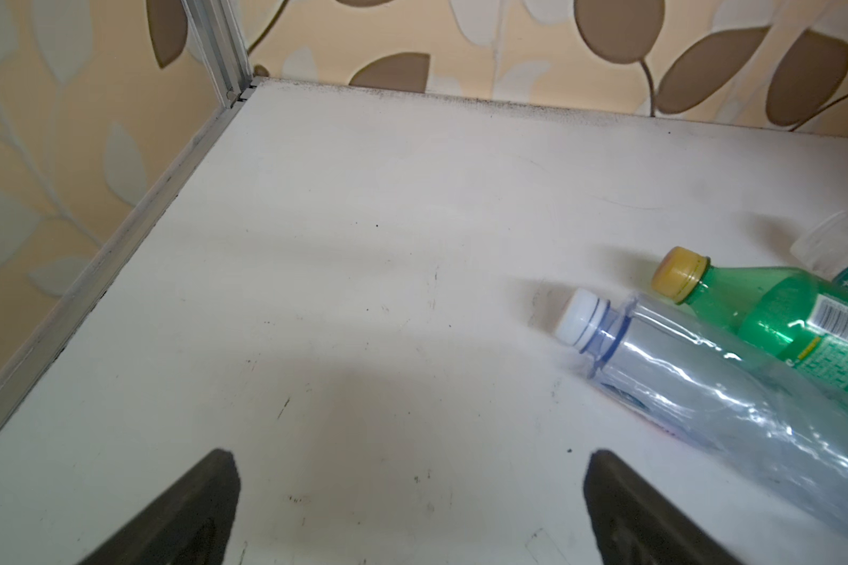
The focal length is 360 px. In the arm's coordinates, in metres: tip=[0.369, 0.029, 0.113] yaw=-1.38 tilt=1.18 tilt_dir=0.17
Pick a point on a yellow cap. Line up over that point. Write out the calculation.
Yellow cap: at (682, 266)
Going straight down, the gripper lands at: (400, 531)
Error right in the picture ≈ 0.168 m
Error up in the picture ≈ 0.117 m
Picture right, in the arm's axes = (cos(yaw), sin(yaw)) = (cos(-1.38), sin(-1.38)) = (0.190, -0.982)
Picture up, in the arm's axes = (-sin(yaw), cos(yaw)) = (0.982, 0.190)
Move = error right * picture right + error up * picture up = 0.168 * (0.190, -0.982) + 0.117 * (0.982, 0.190) = (0.147, -0.143) m
Target = tip + move = (0.369, 0.029) + (0.147, -0.143) = (0.516, -0.114) m
Length of the move = sqrt(0.147^2 + (-0.143)^2) = 0.205 m
Lined up before moving (within 0.02 m)? 0.205 >= 0.02, so no
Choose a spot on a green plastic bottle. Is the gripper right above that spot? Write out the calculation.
Green plastic bottle: at (796, 329)
Going straight down, the gripper lands at: (400, 531)
Error right in the picture ≈ 0.203 m
Error up in the picture ≈ 0.073 m
Picture right, in the arm's axes = (cos(yaw), sin(yaw)) = (cos(-1.38), sin(-1.38)) = (0.190, -0.982)
Picture up, in the arm's axes = (-sin(yaw), cos(yaw)) = (0.982, 0.190)
Move = error right * picture right + error up * picture up = 0.203 * (0.190, -0.982) + 0.073 * (0.982, 0.190) = (0.110, -0.185) m
Target = tip + move = (0.369, 0.029) + (0.110, -0.185) = (0.479, -0.156) m
Length of the move = sqrt(0.110^2 + (-0.185)^2) = 0.215 m
Lined up (within 0.02 m)? 0.215 >= 0.02, so no
